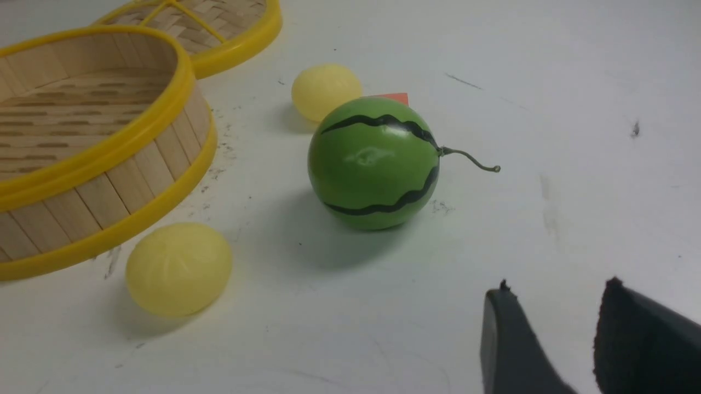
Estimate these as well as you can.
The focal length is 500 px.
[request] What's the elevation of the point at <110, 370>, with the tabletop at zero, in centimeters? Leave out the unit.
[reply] 0.0
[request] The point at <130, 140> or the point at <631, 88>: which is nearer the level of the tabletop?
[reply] point at <631, 88>
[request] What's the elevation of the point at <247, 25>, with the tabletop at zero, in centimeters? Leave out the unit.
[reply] 1.8
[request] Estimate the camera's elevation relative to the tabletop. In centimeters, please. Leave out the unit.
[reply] 21.7
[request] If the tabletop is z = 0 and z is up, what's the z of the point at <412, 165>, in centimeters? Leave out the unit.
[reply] 5.4
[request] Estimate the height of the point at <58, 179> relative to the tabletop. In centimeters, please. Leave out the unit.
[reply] 5.9
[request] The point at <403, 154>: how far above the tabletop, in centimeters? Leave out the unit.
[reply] 6.1
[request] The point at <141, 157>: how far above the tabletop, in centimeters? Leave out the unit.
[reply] 4.7
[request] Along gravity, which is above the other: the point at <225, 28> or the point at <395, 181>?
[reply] point at <395, 181>
